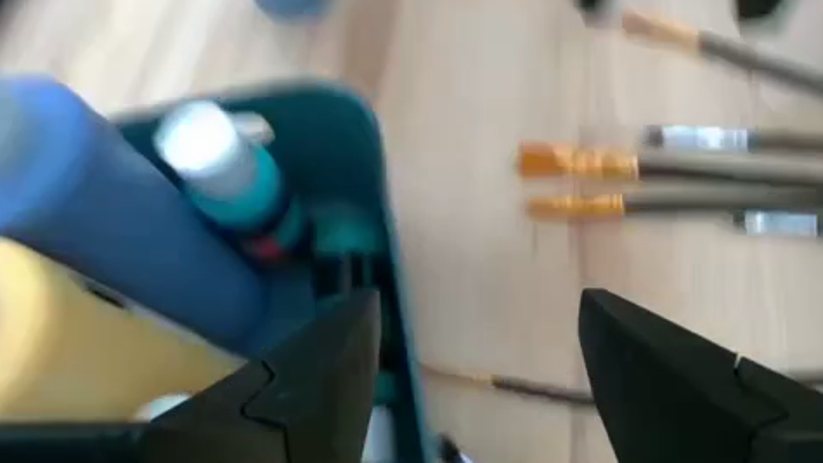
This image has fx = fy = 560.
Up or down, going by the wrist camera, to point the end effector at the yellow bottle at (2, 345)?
down
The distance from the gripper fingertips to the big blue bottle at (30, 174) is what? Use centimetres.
12.3 cm
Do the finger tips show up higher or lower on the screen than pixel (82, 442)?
higher
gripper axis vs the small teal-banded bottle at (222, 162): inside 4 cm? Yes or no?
no
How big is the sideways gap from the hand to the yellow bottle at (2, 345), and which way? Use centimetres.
10.4 cm to the left
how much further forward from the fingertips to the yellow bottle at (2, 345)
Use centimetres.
0.8 cm
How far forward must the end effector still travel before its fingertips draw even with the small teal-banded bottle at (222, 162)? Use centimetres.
8.8 cm
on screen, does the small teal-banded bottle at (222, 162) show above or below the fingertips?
above
